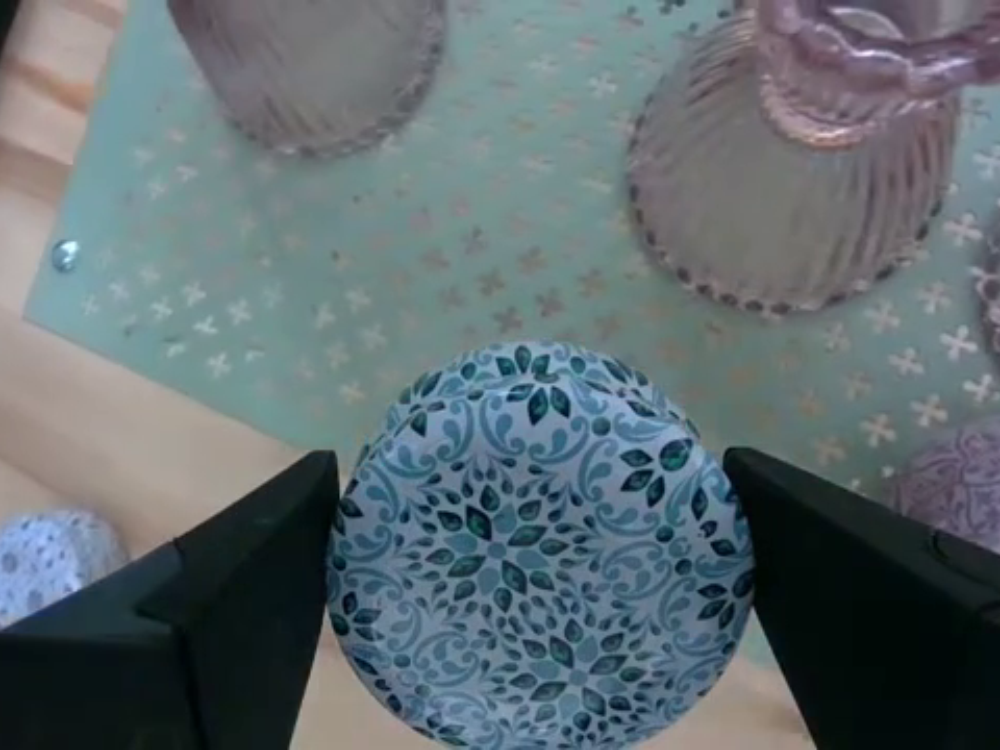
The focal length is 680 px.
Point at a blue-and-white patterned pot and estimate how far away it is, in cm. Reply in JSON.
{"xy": [542, 555], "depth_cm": 8.9}
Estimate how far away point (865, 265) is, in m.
0.151
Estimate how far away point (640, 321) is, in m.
0.163
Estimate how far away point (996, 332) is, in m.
0.144
